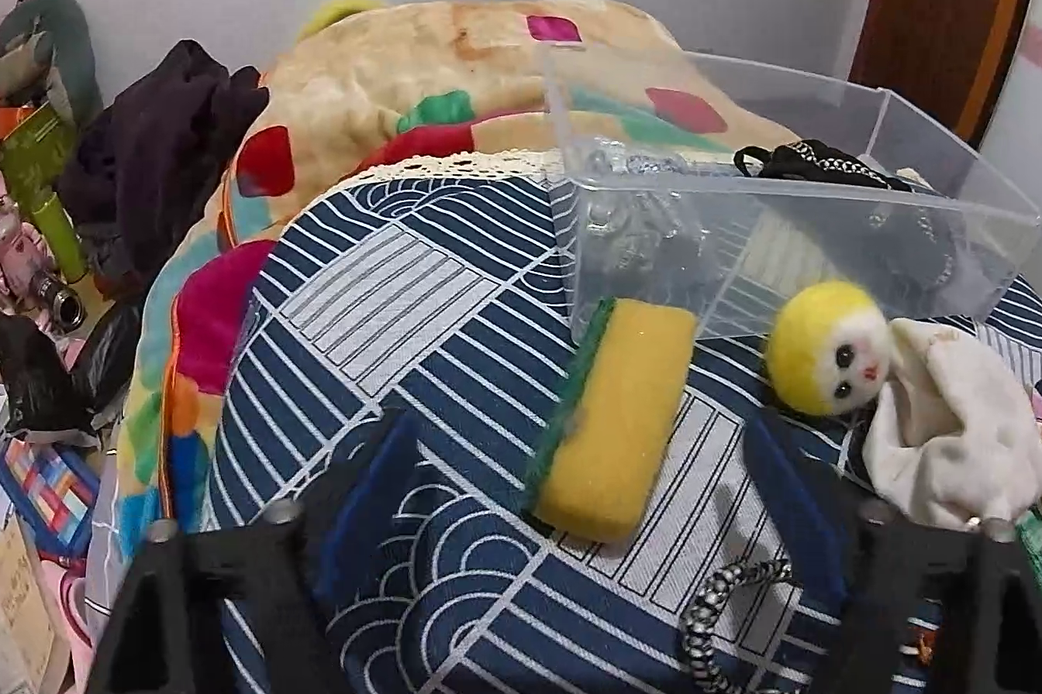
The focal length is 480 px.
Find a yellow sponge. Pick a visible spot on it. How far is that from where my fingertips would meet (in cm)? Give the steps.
Where the fingertips would meet: pixel (580, 413), depth ~ 13.1 cm
Yellow sponge: pixel (591, 477), depth ~ 10.9 cm
Ahead = object depth - fingertip depth = 10.9 - 13.1 = -2.2 cm
Right of the fingertips ~ 0.2 cm
Down from the fingertips ~ 1.1 cm
Straight-line distance = sqrt(ahead**2 + right**2 + down**2) = sqrt((-2.2)**2 + 0.2**2 + 1.1**2) = 2.5 cm
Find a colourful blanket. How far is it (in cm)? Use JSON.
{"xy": [393, 71], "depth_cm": 54.6}
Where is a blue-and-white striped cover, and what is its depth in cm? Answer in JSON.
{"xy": [513, 659], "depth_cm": 9.8}
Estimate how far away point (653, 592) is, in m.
0.115
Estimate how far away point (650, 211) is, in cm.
13.5
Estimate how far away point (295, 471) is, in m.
0.127
